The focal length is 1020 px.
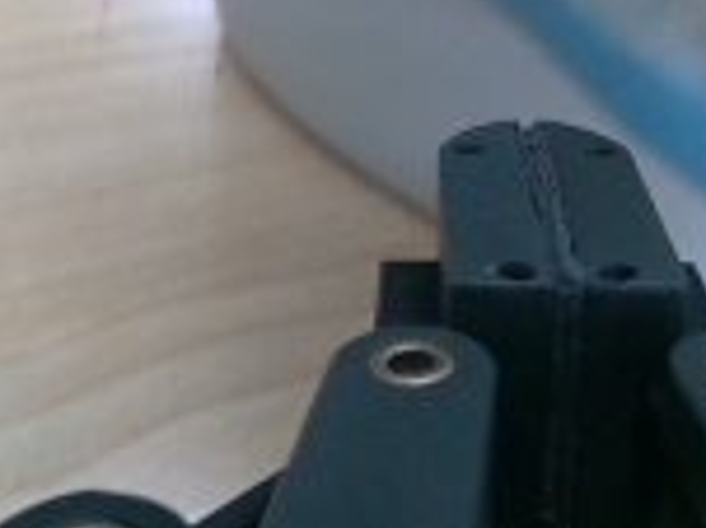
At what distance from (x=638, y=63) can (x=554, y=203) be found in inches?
2.91

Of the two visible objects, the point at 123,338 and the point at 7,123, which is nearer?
the point at 123,338

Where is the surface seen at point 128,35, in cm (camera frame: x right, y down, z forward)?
(-5.7, -5.9, 26.4)

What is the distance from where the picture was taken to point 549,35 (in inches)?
6.67

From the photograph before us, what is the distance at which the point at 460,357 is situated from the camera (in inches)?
3.05

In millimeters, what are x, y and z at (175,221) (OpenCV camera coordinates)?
(-38, -10, 228)

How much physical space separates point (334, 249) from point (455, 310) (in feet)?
0.47

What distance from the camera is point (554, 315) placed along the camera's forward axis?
0.09 m

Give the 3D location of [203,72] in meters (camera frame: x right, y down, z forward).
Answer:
(-0.037, -0.048, 0.258)

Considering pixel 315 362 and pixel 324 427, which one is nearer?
pixel 324 427

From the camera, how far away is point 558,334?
0.09m

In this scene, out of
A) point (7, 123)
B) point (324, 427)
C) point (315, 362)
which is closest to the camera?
point (324, 427)

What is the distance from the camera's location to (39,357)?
20.5 centimetres

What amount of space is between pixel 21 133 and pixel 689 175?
0.15 meters

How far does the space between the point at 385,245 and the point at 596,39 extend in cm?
8.0

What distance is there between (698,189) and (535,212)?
0.09 m

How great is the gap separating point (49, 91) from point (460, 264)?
18.5 cm

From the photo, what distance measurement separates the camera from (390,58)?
20.3 cm

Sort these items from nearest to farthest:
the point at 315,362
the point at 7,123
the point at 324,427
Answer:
the point at 324,427, the point at 315,362, the point at 7,123

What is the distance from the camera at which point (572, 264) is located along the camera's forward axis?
0.287 ft

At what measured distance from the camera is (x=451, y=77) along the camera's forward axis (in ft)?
0.64

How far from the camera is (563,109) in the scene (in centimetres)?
18.3
